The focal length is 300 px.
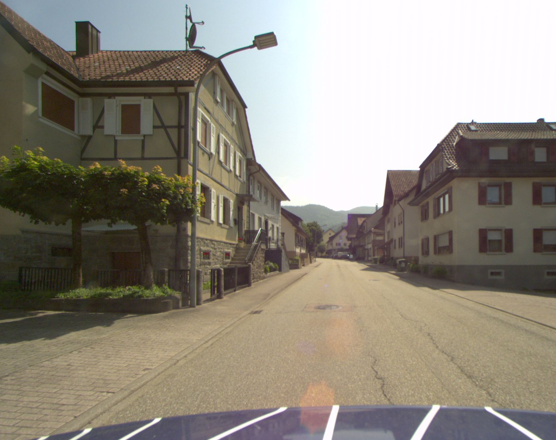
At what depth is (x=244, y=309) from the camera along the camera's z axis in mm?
9331

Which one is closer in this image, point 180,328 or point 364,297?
point 180,328

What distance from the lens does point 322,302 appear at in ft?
32.6

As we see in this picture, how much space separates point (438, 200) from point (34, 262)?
73.0 feet

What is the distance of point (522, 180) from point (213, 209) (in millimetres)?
18274

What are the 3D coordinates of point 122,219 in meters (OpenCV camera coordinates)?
(-3.26, 0.05, 7.31)

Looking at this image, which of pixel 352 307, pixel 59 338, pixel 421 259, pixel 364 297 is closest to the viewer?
pixel 59 338

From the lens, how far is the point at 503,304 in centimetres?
824

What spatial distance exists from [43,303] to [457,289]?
14.7m

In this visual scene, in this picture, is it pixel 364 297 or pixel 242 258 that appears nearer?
pixel 364 297

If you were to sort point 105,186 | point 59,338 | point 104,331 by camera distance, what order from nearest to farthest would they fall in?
point 59,338, point 104,331, point 105,186

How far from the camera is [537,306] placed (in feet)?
25.9

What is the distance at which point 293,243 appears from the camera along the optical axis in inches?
1472

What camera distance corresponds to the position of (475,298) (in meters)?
9.57

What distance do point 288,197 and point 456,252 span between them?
51.1 ft

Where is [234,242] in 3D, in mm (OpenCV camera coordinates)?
(-2116, 1234, 16506)

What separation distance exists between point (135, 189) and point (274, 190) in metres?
17.8

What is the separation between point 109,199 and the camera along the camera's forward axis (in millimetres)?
7342

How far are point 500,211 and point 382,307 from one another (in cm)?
1381

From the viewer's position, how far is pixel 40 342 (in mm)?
5955

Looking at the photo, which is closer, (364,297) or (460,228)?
(364,297)

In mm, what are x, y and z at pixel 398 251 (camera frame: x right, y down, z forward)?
(15271, 3874, 35126)

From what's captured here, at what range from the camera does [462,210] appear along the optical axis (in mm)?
16997
